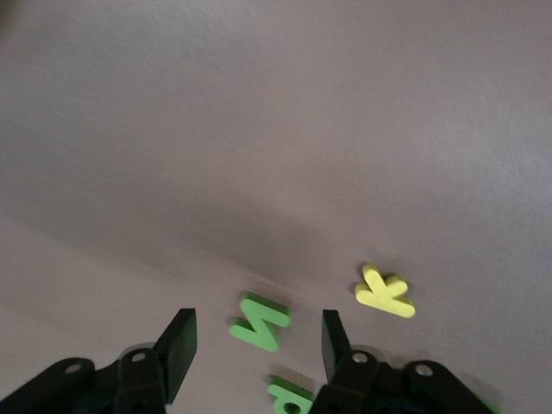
Tell me the distance from the viewpoint to point (188, 399).
Options: 23.8cm | 36.2cm | 55.1cm
23.8cm

Could you estimate how far point (69, 280) is from the camera?
Options: 22.3cm | 10.6cm
22.3cm

What distance separates point (168, 235) from the camera?
Options: 4.7cm | 20.3cm | 9.8cm | 2.3cm
20.3cm

Which is closer: point (1, 191), point (314, 120)?
Options: point (314, 120) | point (1, 191)
point (314, 120)

Camera distance of point (294, 245)?
Options: 10.6cm | 19.4cm
19.4cm

What is the distance between the camera and point (385, 214)?
Options: 10.3cm | 18.1cm
18.1cm

